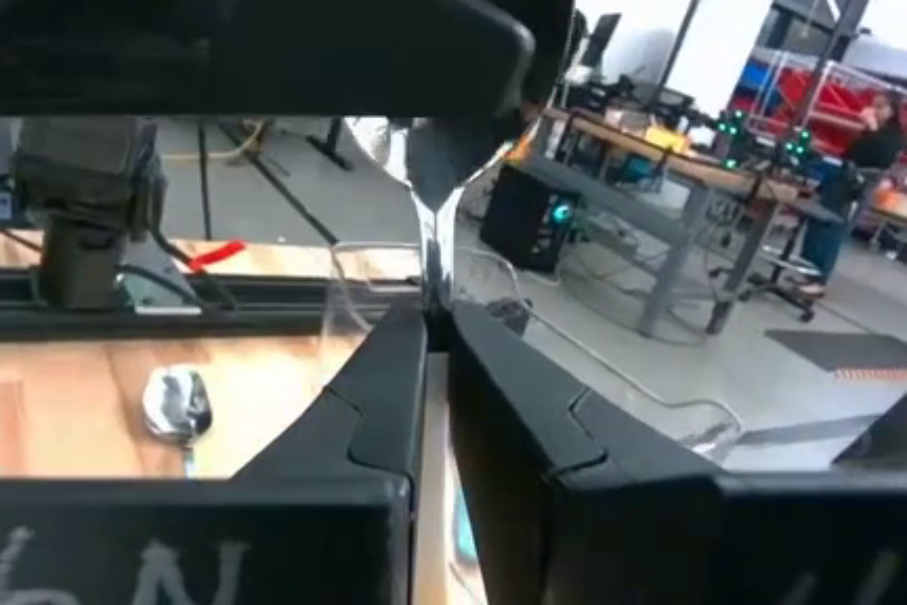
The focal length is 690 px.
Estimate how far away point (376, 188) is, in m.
4.498
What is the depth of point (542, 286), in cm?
350.5
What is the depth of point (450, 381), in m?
0.100
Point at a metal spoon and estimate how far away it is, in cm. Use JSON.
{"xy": [179, 412], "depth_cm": 40.7}
